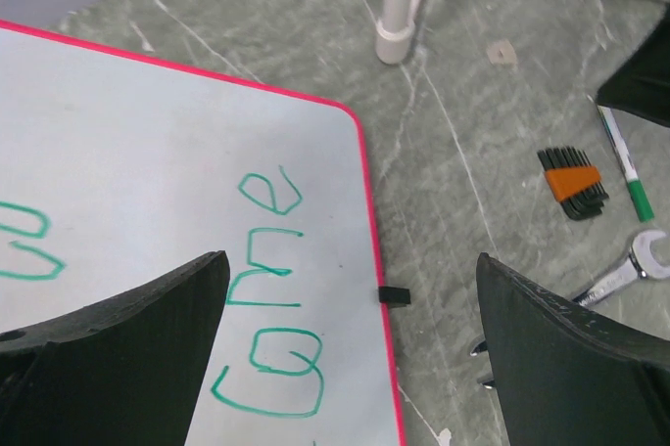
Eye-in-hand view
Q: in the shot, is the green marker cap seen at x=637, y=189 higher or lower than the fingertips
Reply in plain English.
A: In the shot, the green marker cap seen at x=637, y=189 appears higher than the fingertips.
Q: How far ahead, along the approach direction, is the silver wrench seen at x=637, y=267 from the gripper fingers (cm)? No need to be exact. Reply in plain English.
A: The silver wrench seen at x=637, y=267 lies ahead of the gripper tips, along the gripper axis, by 12 centimeters.
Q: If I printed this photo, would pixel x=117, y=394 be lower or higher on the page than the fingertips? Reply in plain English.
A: In the photo, pixel x=117, y=394 appears lower than the fingertips.
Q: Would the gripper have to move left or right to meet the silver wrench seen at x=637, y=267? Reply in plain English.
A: With respect to the fingers, the silver wrench seen at x=637, y=267 is located on the right.
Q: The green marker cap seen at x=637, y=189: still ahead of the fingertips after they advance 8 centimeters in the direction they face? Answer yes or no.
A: Yes.
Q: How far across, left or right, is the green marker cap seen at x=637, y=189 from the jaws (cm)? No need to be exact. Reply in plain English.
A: The side-to-side move that centers the gripper on the green marker cap seen at x=637, y=189 is 26 centimeters to the right.
